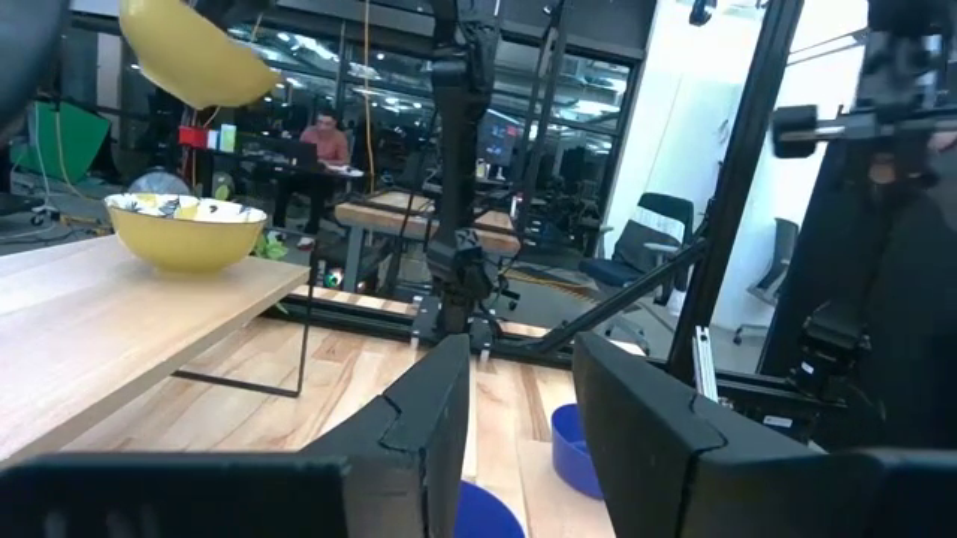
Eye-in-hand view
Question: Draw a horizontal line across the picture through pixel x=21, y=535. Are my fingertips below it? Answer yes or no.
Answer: No.

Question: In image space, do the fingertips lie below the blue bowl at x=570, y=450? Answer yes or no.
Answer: No.

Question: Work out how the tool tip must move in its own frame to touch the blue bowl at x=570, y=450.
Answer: 3.0 inches to the right / 10.6 inches down / 11.5 inches forward.

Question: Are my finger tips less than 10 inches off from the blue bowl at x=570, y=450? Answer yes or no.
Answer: No.

